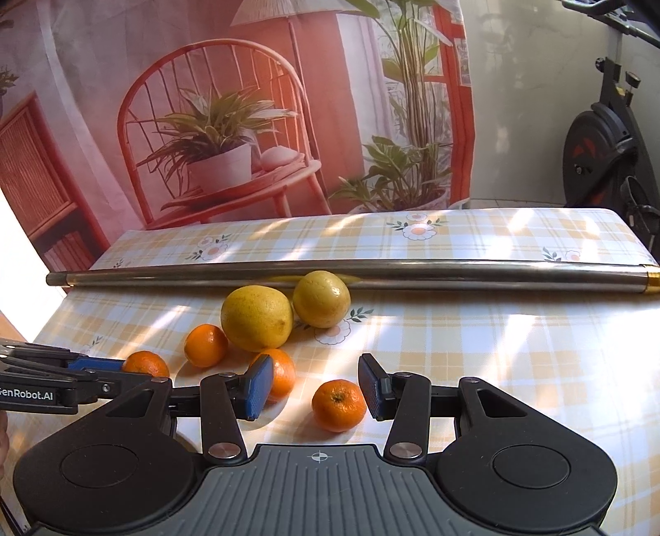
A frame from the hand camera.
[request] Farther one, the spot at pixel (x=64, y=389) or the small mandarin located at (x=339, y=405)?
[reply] the small mandarin located at (x=339, y=405)
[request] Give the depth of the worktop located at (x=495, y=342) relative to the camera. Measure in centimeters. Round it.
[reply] approximately 21 cm
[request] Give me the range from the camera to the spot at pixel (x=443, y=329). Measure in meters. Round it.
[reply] approximately 0.24 m
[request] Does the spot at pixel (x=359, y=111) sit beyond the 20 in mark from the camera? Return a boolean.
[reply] true
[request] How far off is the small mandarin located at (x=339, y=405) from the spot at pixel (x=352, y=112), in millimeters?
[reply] approximately 669 mm
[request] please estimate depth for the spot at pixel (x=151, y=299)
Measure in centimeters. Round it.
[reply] approximately 36 cm
